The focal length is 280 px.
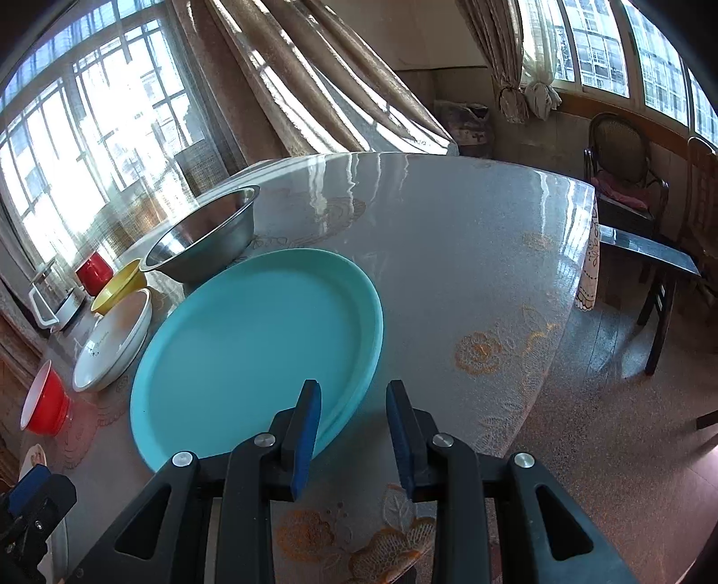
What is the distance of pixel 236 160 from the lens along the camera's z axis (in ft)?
3.13

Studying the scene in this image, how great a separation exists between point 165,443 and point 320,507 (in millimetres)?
115

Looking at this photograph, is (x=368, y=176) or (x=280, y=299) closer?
(x=280, y=299)

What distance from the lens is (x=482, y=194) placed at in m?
0.26

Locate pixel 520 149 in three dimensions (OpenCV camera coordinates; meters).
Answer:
(1.173, -1.149, 1.413)

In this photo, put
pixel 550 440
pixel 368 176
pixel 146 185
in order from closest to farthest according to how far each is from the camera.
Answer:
pixel 368 176 → pixel 550 440 → pixel 146 185

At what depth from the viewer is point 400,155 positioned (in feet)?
1.36

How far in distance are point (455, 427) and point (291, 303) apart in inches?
5.52

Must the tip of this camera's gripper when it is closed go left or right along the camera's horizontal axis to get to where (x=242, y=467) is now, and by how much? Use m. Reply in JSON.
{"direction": "left", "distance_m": 0.031}

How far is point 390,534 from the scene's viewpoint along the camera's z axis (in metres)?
0.09

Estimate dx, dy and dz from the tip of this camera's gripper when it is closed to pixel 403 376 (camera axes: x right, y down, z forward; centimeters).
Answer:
(2.5, -0.4, 0.9)

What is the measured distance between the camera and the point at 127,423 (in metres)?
0.16

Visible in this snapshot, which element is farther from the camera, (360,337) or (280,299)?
(280,299)

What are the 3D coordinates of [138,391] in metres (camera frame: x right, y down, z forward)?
(-0.170, 0.062, 0.164)

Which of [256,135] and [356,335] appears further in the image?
[256,135]

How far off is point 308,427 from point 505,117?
2.11 metres

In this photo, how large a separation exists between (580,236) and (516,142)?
189.7cm

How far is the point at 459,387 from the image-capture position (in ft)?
0.41

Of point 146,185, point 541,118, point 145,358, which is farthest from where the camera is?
point 541,118

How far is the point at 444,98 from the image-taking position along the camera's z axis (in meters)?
1.60

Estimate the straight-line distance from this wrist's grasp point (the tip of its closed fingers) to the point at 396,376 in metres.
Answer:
0.02

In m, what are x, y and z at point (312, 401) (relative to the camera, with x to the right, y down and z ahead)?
(-0.016, 0.034, 0.101)

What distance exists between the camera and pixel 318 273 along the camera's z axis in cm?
21.2

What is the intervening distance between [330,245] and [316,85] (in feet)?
3.02

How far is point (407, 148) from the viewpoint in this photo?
110.7 cm

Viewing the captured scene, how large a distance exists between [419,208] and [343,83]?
104.6 cm

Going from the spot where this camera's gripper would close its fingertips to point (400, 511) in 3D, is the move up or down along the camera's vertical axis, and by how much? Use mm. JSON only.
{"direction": "down", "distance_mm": 46}
